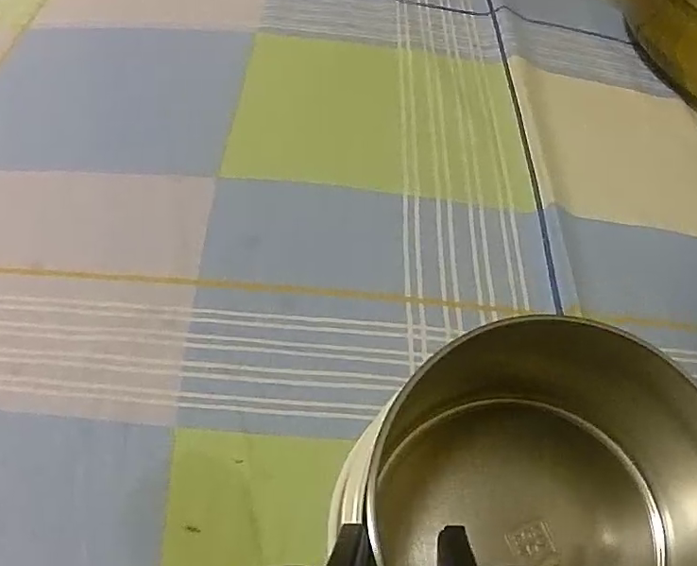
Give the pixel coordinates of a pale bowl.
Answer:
(355, 471)

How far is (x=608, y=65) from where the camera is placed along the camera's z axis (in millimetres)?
499

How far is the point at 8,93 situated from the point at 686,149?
45.5cm

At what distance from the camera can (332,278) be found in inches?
13.54

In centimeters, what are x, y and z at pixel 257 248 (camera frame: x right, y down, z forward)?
(-4.5, -1.8, 35.1)

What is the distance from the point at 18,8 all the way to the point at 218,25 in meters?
0.17

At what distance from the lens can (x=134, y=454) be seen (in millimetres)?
276

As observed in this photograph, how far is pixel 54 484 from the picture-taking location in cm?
26.3

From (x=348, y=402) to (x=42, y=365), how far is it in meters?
0.14

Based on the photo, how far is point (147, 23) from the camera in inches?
18.48

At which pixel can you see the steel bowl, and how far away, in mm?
[552, 489], 195 mm

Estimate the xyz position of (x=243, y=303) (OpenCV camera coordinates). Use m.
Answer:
(-0.049, 0.009, 0.328)

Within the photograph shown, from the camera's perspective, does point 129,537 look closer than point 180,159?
Yes

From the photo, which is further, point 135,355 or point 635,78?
point 635,78

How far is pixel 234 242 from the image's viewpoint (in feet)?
1.15

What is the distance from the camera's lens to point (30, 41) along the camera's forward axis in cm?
45.0

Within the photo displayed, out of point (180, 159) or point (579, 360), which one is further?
point (180, 159)

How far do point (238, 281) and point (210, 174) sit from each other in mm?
77

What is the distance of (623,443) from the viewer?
7.76 inches
